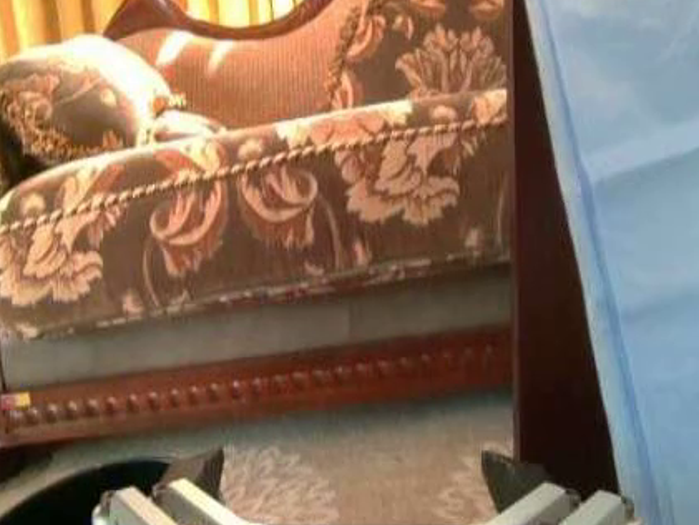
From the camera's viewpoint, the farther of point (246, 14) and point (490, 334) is point (246, 14).
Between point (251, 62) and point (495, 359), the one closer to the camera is point (495, 359).
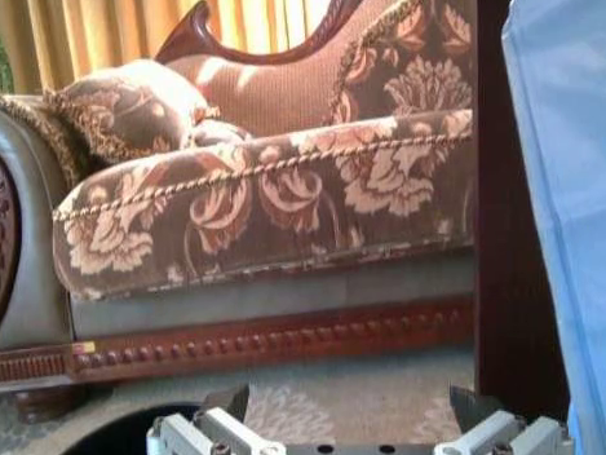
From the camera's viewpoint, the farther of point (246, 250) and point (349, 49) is point (349, 49).
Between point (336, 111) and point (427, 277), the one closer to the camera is point (427, 277).
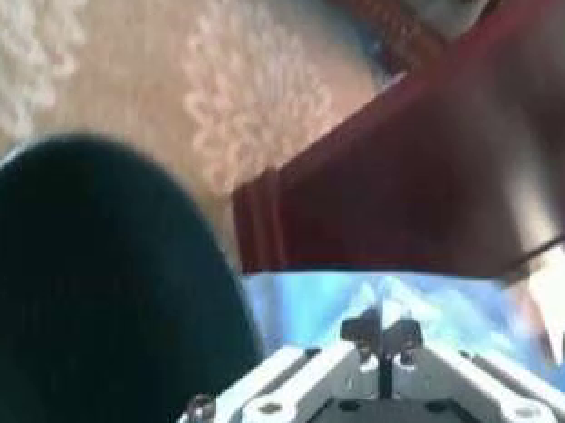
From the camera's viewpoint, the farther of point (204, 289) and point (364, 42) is point (364, 42).
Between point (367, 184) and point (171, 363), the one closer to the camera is point (171, 363).
